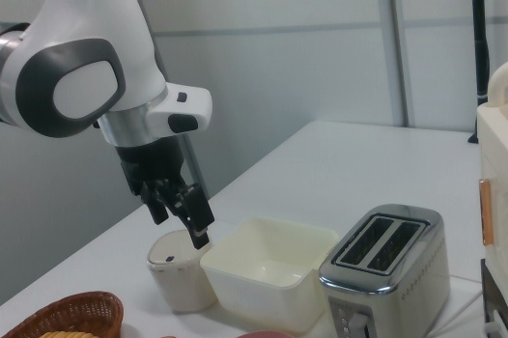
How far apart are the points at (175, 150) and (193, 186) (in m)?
0.049
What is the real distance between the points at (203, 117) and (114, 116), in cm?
9.7
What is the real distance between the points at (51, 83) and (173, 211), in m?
0.240
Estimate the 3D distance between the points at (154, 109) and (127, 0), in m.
0.115
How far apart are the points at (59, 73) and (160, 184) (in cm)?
21.9
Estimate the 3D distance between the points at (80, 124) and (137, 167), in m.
0.124
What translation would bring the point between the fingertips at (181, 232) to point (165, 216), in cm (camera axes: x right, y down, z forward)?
-2.7, -2.2, 2.7
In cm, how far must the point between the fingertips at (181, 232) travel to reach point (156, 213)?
4.7
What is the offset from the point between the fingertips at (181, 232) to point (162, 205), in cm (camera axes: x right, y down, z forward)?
-2.9, -3.8, 1.5
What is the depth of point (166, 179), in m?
0.715
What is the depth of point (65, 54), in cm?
55.2
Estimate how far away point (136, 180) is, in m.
0.715
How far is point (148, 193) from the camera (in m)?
0.771
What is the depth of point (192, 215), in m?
0.721
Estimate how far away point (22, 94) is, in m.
0.540
